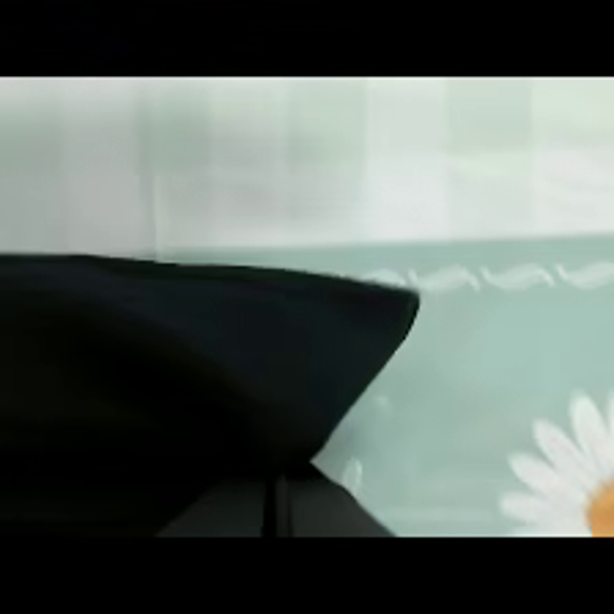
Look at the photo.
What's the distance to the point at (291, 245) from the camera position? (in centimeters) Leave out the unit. 34.2
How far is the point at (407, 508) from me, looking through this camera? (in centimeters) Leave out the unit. 33.8
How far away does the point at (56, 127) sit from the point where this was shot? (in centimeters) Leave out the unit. 34.8
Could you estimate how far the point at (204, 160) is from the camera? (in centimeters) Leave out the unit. 34.2
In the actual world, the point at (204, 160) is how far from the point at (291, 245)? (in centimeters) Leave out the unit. 6.7
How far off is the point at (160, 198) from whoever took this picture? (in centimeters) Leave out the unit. 34.7
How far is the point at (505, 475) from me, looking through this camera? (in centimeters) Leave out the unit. 33.1
